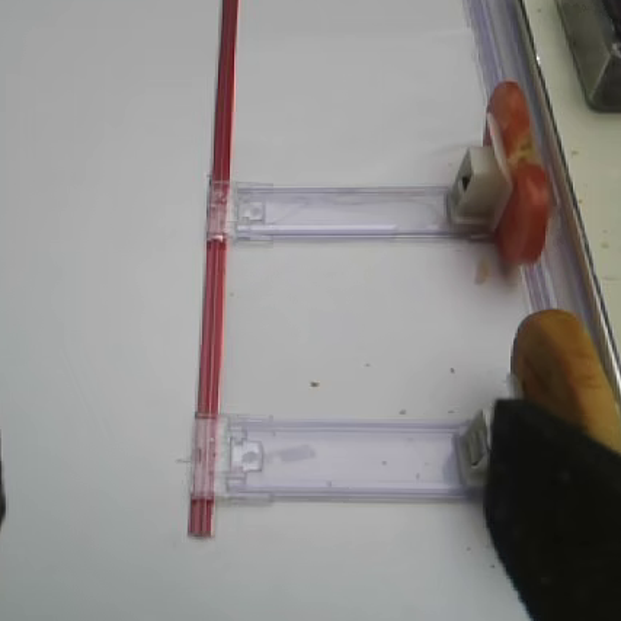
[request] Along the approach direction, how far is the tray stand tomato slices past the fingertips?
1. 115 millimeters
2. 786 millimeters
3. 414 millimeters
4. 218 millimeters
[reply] 4.
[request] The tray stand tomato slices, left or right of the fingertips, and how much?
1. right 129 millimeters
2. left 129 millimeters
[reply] 1.
